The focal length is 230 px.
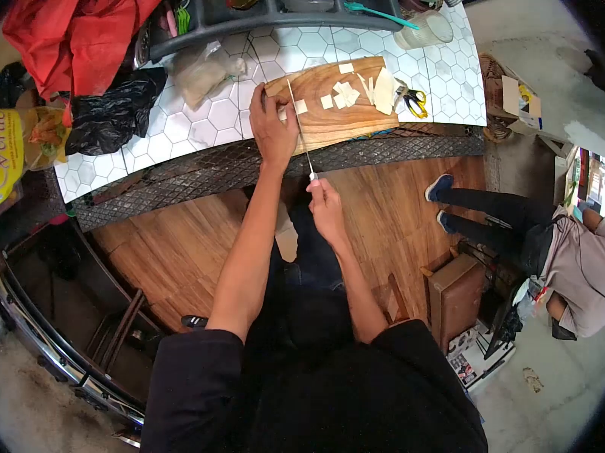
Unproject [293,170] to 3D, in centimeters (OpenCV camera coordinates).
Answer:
(-1.9, -12.0, 48.7)

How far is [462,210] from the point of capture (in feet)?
5.027

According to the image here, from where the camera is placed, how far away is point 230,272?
0.987ft

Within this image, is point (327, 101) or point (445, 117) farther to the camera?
point (445, 117)

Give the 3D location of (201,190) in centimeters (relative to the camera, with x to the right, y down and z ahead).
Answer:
(-21.7, -8.0, 46.3)

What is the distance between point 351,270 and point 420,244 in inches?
57.38

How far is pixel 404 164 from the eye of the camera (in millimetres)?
1333

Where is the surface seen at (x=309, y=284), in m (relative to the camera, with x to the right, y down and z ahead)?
(0.018, 0.142, 0.555)

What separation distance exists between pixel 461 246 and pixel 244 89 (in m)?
1.991

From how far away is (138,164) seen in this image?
0.402 meters

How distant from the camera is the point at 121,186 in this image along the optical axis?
0.414m

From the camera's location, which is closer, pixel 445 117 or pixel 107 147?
pixel 107 147

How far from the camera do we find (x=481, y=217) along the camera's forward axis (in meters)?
1.558

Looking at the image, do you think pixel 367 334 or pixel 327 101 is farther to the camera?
pixel 327 101

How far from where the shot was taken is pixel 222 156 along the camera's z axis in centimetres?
44.8

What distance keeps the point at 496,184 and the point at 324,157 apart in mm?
1836

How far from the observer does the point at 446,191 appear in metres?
1.451

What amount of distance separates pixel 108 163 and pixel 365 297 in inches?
24.12

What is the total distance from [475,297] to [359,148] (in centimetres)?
180.5

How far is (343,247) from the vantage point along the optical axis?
39.3 cm

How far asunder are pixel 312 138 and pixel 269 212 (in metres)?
0.181
